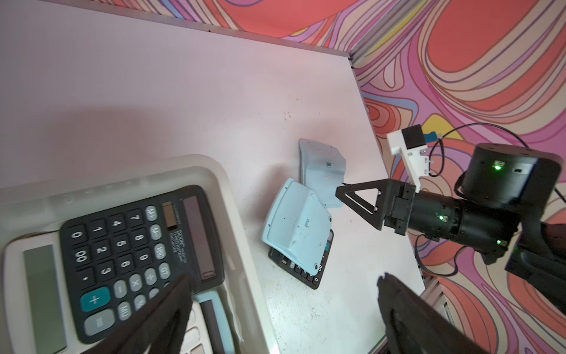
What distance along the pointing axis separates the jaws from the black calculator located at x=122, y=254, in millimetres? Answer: roughly 95 millimetres
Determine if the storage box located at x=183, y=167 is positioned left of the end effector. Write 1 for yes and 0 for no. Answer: 1
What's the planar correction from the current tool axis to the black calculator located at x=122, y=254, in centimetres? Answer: left by 17.8 centimetres / down by 8.5 centimetres
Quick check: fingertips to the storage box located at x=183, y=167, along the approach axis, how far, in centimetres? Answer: roughly 11.3 centimetres
